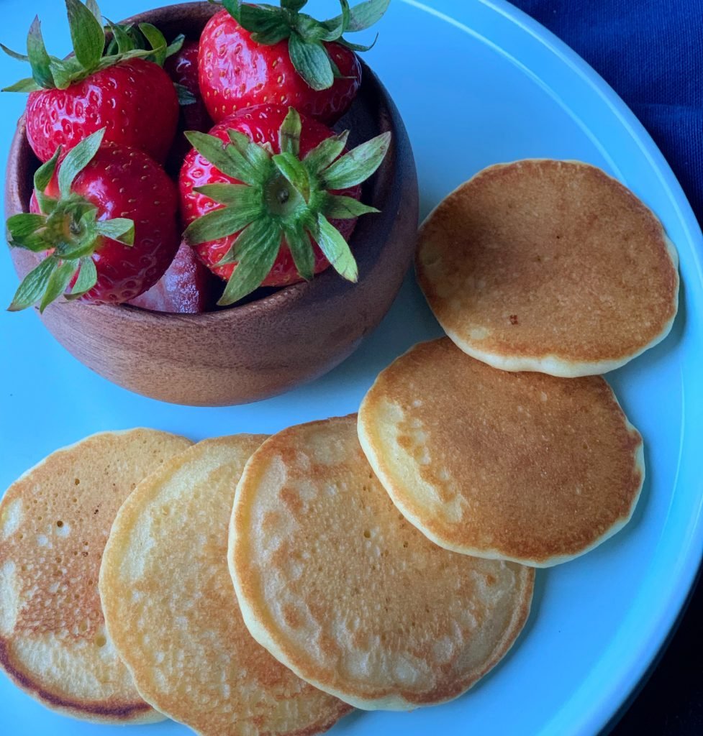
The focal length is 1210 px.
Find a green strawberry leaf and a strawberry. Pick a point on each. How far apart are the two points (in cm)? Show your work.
Green strawberry leaf: pixel (252, 259), depth: about 25.8 cm
Strawberry: pixel (274, 198), depth: about 26.0 cm
Difference in the image plane: about 1.4 cm
Depth difference = 26.0 - 25.8 = 0.2 cm
Distance = sqrt(difference in the image plane^2 + depth difference^2) = sqrt(1.4^2 + 0.2^2) = 1.4 cm
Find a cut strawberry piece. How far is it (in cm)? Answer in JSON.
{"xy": [181, 287], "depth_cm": 28.8}
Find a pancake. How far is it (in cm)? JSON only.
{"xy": [362, 578], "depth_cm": 31.8}
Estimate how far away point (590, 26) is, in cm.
42.4
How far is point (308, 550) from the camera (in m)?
0.317
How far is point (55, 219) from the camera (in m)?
0.255
